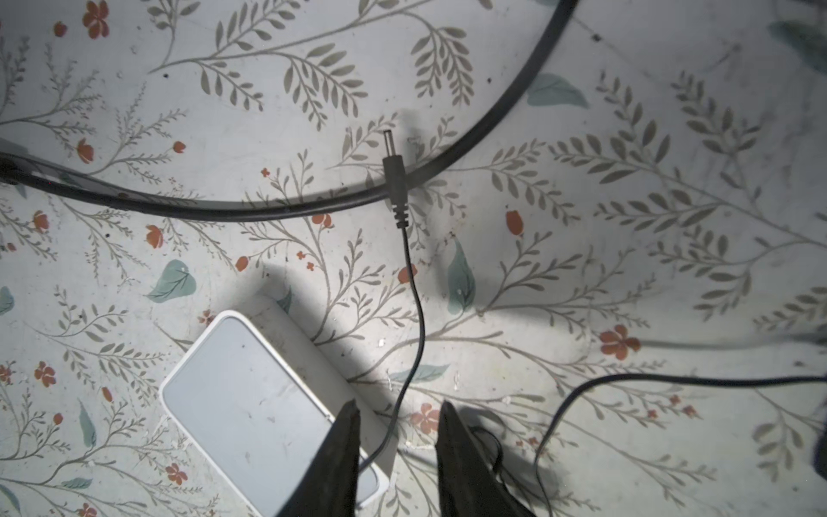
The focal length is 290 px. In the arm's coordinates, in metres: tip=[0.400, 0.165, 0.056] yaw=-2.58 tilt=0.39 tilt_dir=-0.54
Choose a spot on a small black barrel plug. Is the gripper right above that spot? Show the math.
Small black barrel plug: at (393, 179)
Going straight down, the gripper lands at: (413, 353)
Error right in the image ~ -0.007 m
Error up in the image ~ 0.075 m
Image right, in the arm's axes = (cos(yaw), sin(yaw)) = (cos(-2.58), sin(-2.58)) = (-0.846, -0.533)
Image up, in the arm's axes = (-sin(yaw), cos(yaw)) = (0.533, -0.846)
Move = error right * image right + error up * image up = -0.007 * (-0.846, -0.533) + 0.075 * (0.533, -0.846) = (0.046, -0.060) m
Goal = tip + move = (0.400, 0.165) + (0.046, -0.060) = (0.446, 0.105) m
Distance to move = sqrt(0.046**2 + (-0.060)**2) = 0.076 m
Lined up (within 0.02 m)? 0.076 >= 0.02, so no
